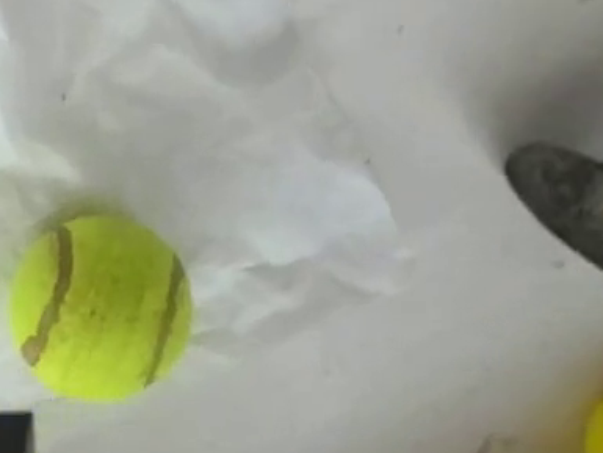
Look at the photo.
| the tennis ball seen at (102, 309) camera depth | 14in |
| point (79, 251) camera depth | 14in |
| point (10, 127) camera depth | 14in |
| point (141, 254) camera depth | 15in |
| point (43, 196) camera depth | 15in |
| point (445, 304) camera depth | 18in |
